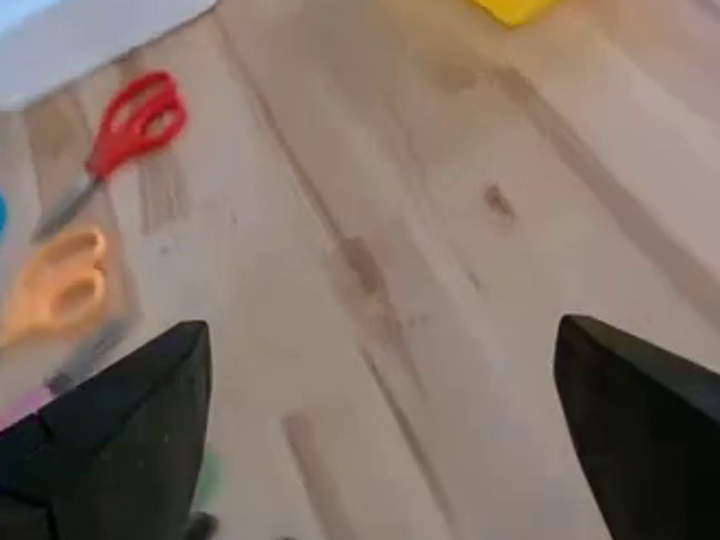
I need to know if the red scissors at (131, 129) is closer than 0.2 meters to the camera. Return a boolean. False
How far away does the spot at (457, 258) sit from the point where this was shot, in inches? It's 12 inches away.
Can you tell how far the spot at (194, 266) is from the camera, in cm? The depth is 35 centimeters.
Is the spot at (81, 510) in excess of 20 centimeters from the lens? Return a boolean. False
